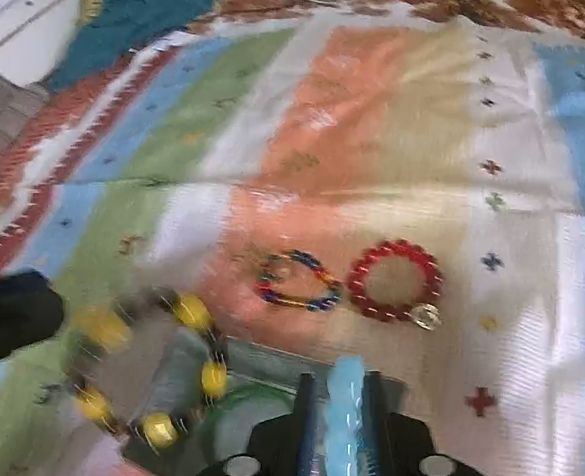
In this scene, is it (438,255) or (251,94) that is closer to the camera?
(438,255)

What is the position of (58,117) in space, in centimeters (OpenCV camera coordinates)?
(-44.7, -23.8, 68.0)

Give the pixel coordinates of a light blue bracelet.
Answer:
(345, 439)

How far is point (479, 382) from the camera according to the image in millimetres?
232

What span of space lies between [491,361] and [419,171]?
0.608 feet

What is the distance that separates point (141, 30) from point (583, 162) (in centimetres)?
85.5

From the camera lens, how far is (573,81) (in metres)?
0.426

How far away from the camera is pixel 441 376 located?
0.245 metres

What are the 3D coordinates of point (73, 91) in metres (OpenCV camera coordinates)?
(-0.453, -0.308, 0.735)

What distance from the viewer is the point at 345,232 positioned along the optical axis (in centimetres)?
34.5

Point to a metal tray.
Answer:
(253, 371)

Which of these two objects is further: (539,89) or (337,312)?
(539,89)

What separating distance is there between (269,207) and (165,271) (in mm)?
107

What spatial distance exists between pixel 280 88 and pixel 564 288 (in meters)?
0.404

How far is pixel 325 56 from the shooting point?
21.58 inches

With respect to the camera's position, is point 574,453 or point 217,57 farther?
point 217,57

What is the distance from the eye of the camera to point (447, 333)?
0.264 metres

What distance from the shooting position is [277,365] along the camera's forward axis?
0.749 feet

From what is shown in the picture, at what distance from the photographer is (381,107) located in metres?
0.448

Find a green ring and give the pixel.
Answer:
(245, 411)
